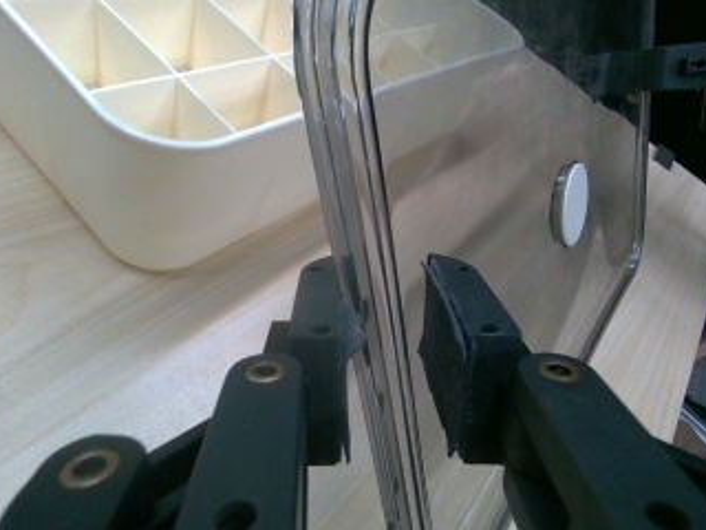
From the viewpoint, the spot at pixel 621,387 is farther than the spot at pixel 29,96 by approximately 9.9 cm.
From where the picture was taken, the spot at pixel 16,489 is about 14.1 cm away.
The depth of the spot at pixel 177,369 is 18.1 cm.
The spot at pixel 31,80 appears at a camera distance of 16.2 cm.
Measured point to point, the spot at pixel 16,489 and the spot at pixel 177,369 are 6.0 cm apart.
